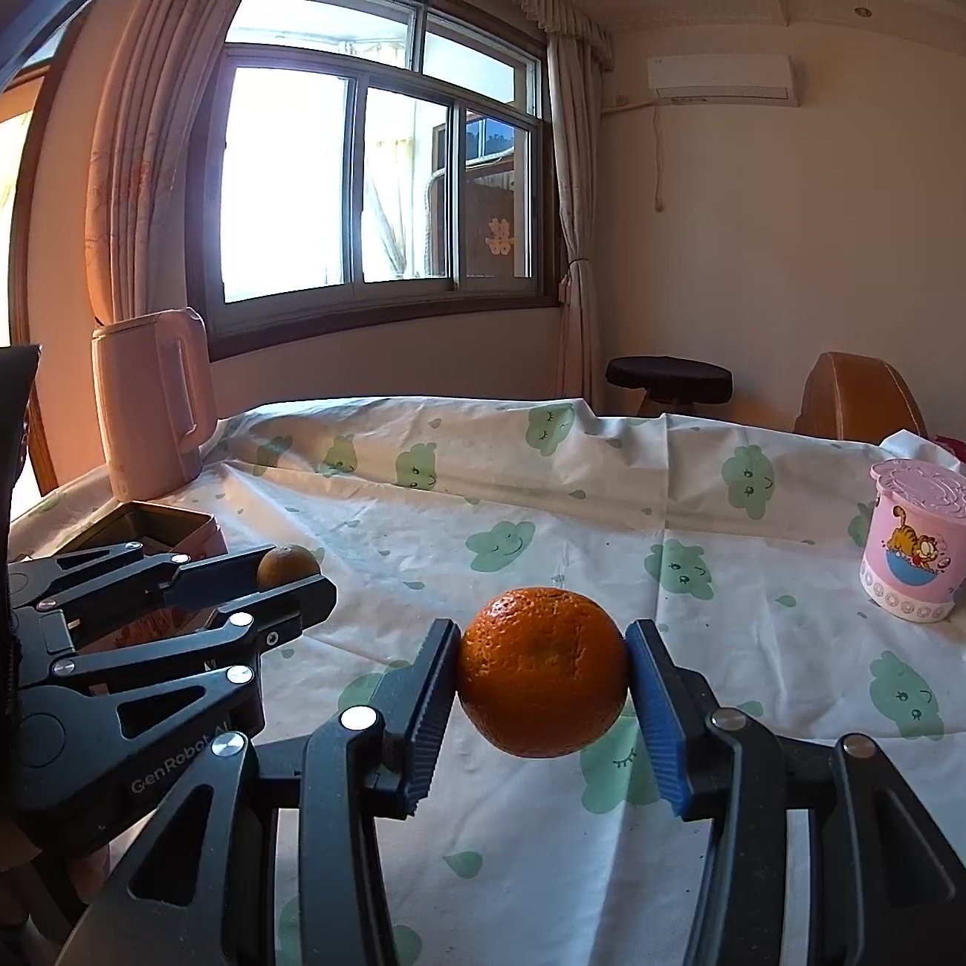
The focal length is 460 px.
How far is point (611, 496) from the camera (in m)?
0.352
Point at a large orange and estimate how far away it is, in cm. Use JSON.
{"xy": [544, 662], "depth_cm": 10.0}
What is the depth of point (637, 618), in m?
0.242
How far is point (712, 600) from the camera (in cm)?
25.7
